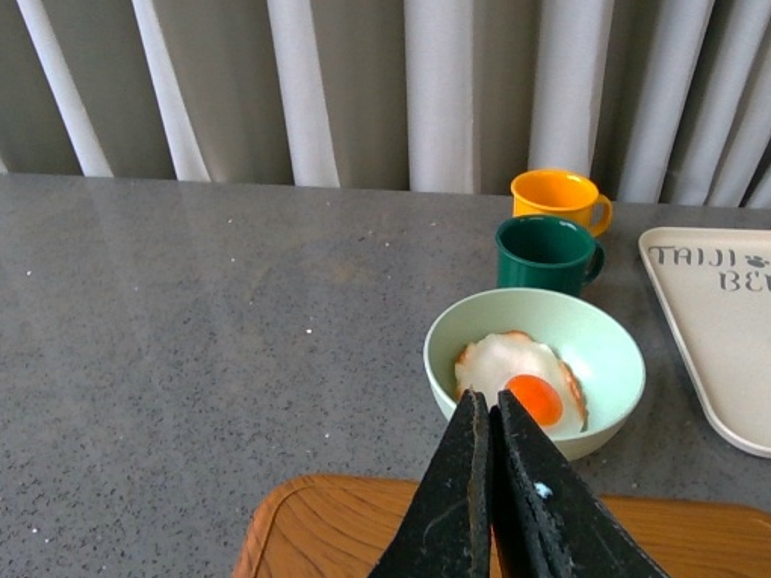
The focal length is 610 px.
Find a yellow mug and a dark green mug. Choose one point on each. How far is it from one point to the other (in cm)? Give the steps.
Yellow mug: pixel (567, 194), depth ≈ 55.7 cm
Dark green mug: pixel (546, 251), depth ≈ 48.8 cm
Difference across the image ≈ 6.6 cm
Depth difference = 55.7 - 48.8 = 6.9 cm
Total distance = √(difference across the image² + depth difference²) = √(6.6² + 6.9²) = 9.5 cm
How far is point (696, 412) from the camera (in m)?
0.399
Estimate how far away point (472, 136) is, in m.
0.616
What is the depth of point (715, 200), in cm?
65.0
